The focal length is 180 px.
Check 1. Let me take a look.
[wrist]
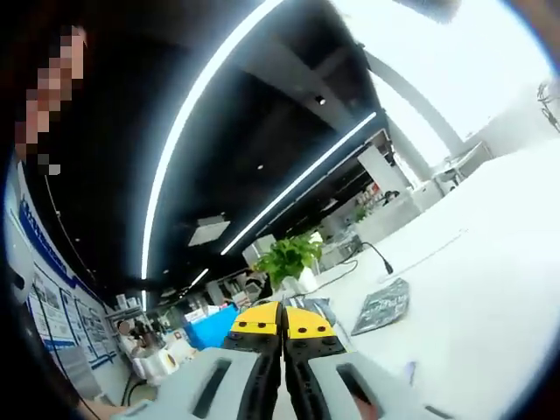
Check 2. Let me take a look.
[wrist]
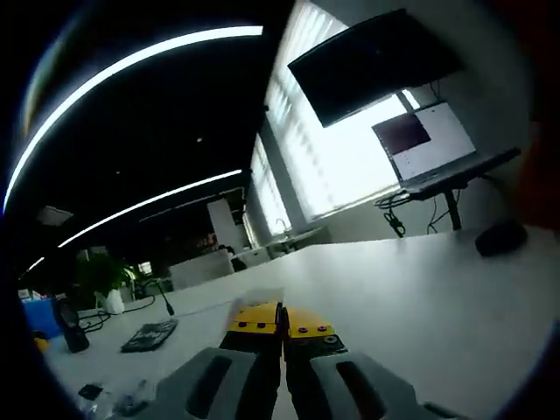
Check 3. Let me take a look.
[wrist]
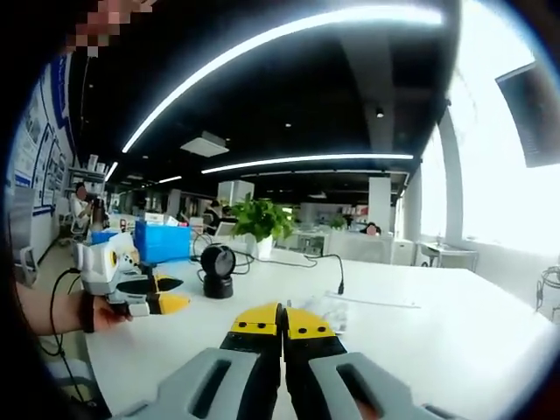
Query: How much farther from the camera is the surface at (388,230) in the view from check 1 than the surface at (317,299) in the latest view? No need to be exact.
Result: 58 centimetres
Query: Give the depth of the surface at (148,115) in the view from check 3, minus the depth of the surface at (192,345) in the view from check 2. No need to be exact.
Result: 198 centimetres
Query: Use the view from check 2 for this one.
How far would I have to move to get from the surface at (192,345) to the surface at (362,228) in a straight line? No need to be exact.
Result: around 137 centimetres
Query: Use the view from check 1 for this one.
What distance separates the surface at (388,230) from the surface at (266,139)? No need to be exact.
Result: around 242 centimetres
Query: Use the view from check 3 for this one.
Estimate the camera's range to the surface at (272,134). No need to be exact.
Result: around 355 centimetres
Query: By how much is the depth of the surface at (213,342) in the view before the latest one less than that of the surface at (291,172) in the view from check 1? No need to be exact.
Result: 381 centimetres
